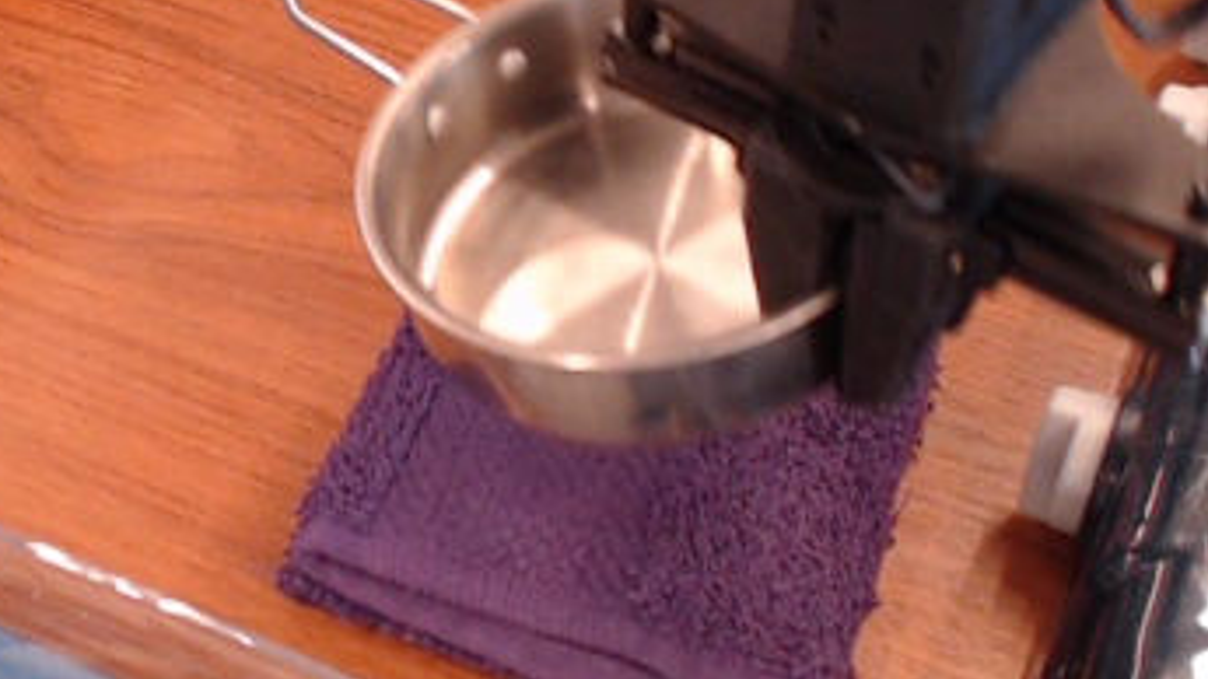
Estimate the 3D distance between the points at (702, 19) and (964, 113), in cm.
4.5
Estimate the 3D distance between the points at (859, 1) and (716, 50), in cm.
5.0
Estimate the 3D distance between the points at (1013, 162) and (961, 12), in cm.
2.7
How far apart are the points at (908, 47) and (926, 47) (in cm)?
0.3
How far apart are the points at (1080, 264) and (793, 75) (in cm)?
4.9
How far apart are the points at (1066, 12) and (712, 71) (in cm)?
5.5
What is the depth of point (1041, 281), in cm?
31.3
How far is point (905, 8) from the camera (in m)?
0.286
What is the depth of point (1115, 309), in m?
0.306
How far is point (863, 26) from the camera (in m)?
0.294
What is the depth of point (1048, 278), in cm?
31.1
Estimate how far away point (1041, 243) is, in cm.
30.8
